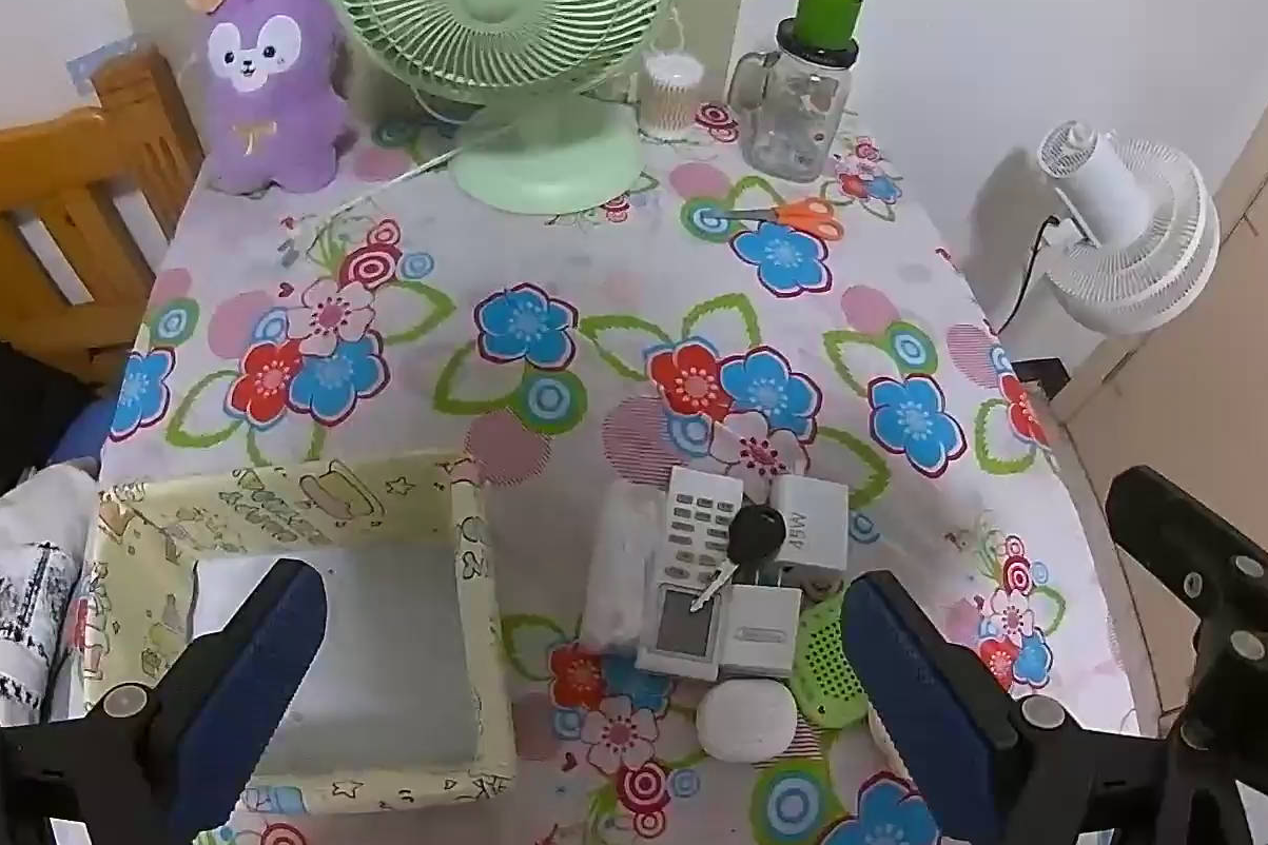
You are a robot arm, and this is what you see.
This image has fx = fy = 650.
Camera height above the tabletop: 359 millimetres.
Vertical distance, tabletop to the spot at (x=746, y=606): 25 millimetres.
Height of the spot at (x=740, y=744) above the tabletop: 17 millimetres.
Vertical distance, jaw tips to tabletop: 231 millimetres.
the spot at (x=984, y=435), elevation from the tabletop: 0 millimetres.
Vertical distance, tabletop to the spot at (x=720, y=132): 0 millimetres.
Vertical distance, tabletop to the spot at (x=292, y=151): 49 millimetres.
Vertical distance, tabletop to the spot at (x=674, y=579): 18 millimetres.
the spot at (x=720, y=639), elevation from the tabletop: 19 millimetres.
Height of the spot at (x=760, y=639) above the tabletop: 27 millimetres.
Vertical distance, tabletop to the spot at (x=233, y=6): 176 millimetres.
